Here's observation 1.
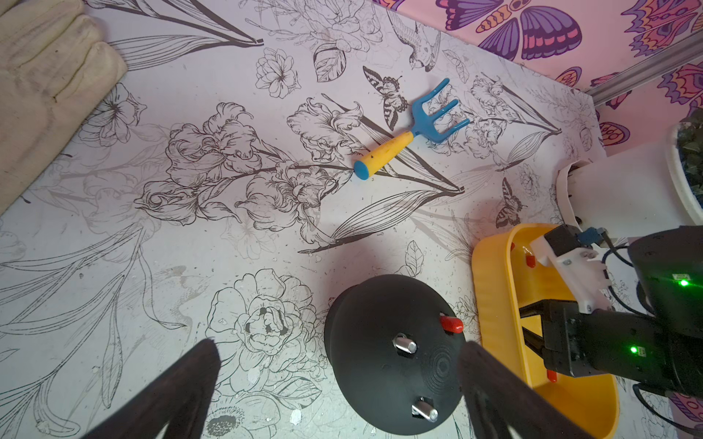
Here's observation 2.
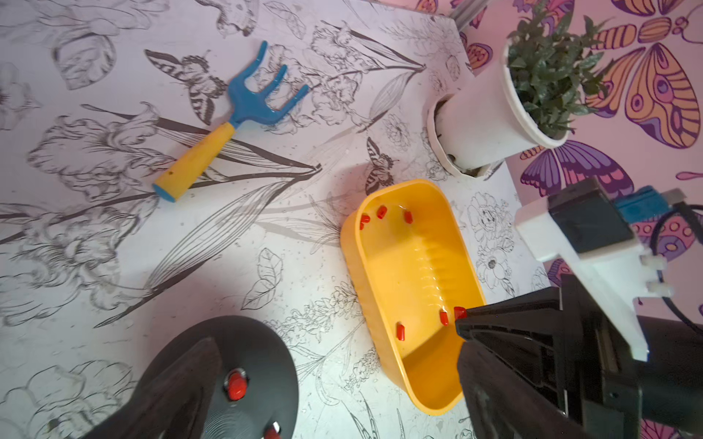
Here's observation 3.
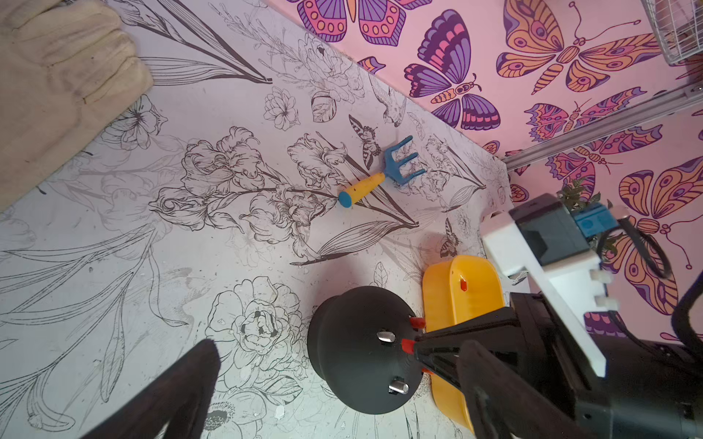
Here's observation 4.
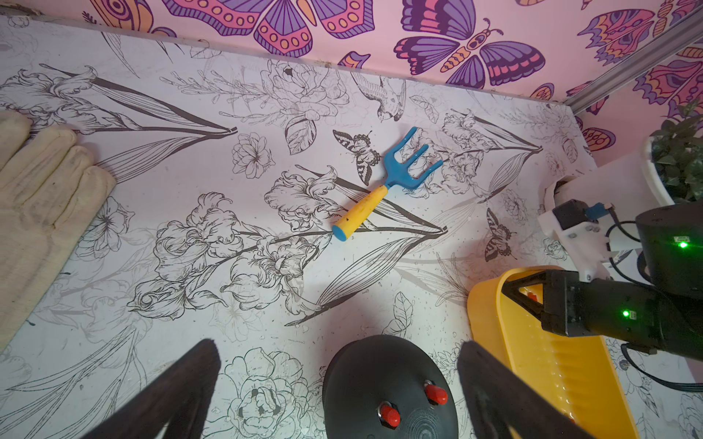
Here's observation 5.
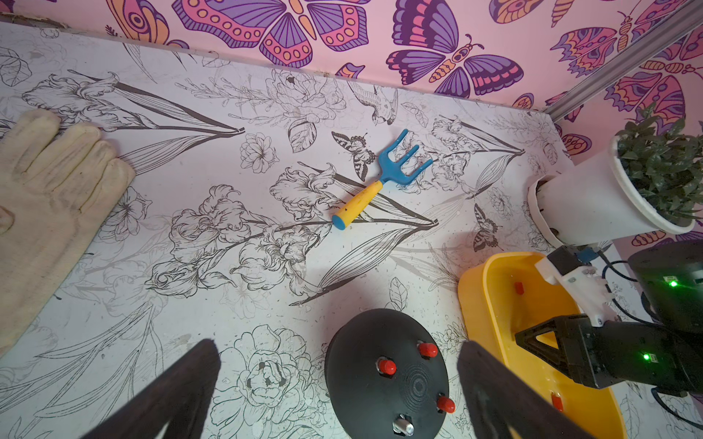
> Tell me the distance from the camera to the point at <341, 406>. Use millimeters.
around 206 millimeters
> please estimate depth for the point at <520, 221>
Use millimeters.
around 484 millimeters
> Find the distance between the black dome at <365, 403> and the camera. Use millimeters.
around 197 millimeters
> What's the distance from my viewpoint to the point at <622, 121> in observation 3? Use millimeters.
around 624 millimeters
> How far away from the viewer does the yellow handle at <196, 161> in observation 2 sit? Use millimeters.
around 256 millimeters
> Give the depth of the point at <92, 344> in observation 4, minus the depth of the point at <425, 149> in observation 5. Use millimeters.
-244 millimeters
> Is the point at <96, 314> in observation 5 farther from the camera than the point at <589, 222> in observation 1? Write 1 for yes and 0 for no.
0
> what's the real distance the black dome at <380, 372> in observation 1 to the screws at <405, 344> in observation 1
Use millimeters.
around 26 millimeters
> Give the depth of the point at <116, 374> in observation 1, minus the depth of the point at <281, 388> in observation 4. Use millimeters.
-64 millimeters
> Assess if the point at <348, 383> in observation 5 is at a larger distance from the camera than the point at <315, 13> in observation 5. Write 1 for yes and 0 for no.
0
